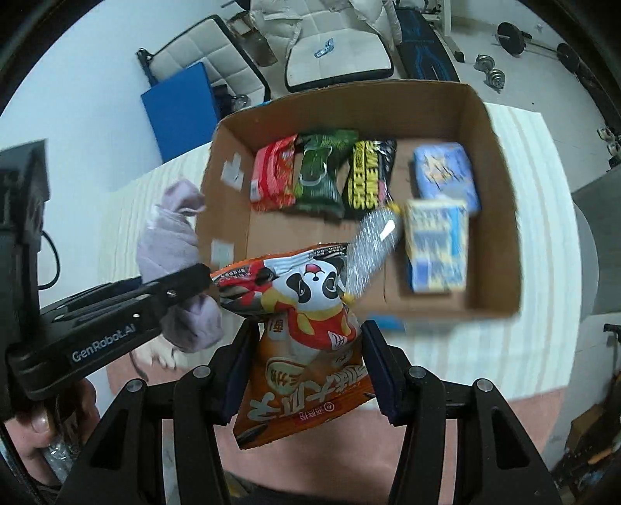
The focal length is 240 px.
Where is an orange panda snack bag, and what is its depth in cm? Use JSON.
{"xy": [307, 334], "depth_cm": 9.7}
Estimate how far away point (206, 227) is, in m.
0.261
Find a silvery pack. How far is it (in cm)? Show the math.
Pixel: (369, 249)
Edges: (350, 243), (385, 261)
Span in the image = √((385 - 350)² + (261 - 243)²) = 39 px
Real span ≈ 4.2 cm
Depth = focal length × real span / span in the image = 240 × 4.2 / 39 = 25.8 cm
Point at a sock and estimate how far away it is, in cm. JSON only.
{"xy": [167, 241], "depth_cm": 12.9}
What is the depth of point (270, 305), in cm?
9.7
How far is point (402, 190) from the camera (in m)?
0.273
